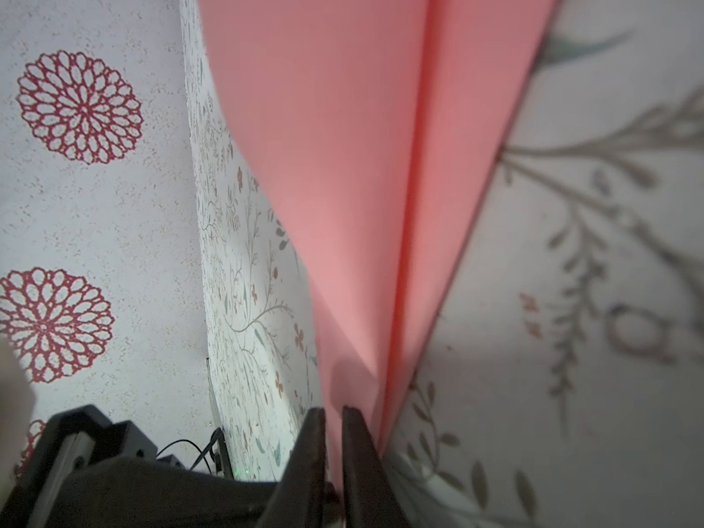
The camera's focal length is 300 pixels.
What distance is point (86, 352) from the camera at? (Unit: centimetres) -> 55.5 centimetres
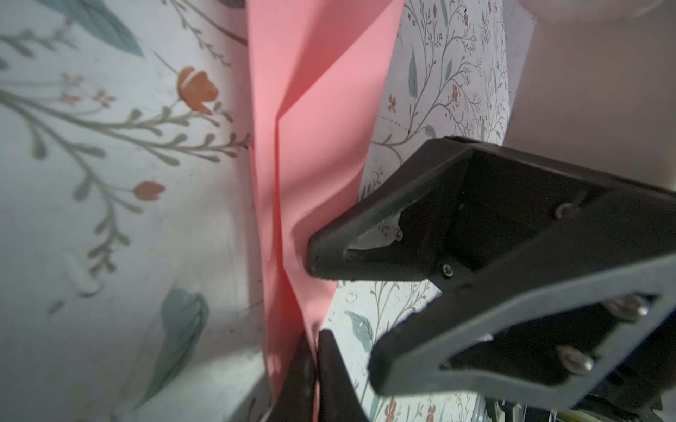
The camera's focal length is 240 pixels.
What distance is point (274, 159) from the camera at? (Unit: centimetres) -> 7.9 centimetres
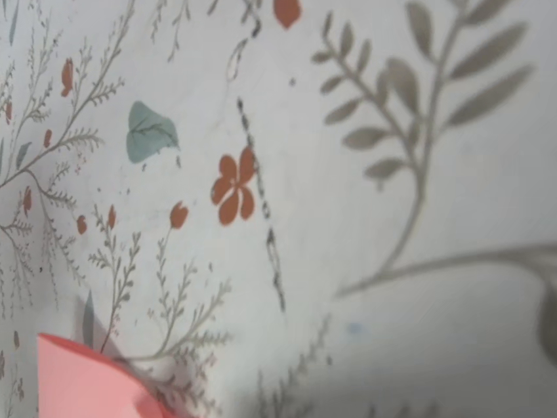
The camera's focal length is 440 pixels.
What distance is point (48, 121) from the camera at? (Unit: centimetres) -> 20.0 centimetres
